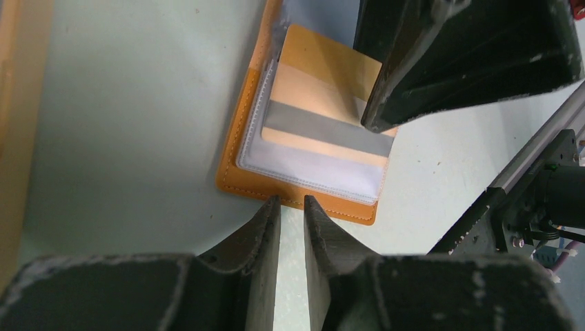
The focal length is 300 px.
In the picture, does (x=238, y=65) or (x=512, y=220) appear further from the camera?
(x=512, y=220)

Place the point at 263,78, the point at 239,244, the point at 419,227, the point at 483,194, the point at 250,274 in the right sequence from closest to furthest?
the point at 250,274 → the point at 239,244 → the point at 263,78 → the point at 419,227 → the point at 483,194

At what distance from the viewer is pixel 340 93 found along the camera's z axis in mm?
155

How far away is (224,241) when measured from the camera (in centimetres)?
8.9

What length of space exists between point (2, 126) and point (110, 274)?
0.209ft

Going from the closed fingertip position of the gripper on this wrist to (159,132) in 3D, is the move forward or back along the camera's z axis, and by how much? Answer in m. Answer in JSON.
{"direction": "back", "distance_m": 0.025}

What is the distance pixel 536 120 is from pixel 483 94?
0.284m

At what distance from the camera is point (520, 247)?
28.8cm

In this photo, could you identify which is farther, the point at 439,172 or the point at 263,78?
the point at 439,172

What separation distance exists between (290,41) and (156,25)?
58 millimetres

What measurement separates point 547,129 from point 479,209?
0.165 meters

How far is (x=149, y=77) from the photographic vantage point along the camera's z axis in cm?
12.2

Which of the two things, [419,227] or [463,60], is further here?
[419,227]

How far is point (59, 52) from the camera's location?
10.6cm

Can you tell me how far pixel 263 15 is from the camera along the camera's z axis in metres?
0.148

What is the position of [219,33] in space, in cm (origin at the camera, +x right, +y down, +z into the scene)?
(-3.4, -6.2, 13.7)

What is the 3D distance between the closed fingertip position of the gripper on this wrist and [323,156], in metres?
0.030

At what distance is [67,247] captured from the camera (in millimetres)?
109

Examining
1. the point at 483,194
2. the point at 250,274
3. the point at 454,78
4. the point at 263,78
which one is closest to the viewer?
the point at 250,274

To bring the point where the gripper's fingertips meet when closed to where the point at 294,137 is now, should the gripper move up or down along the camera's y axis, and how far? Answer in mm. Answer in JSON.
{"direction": "up", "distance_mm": 32}

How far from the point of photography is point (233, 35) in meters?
0.140

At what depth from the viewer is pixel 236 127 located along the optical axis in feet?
0.454

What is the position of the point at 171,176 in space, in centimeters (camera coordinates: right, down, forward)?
(-5.3, 0.4, 12.7)

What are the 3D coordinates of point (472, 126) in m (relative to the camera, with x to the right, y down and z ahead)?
(0.154, -0.035, 0.254)

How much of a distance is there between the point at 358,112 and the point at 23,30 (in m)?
0.135

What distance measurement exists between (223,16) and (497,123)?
266 millimetres

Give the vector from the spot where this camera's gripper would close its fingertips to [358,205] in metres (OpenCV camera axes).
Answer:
(0.039, 0.005, 0.024)
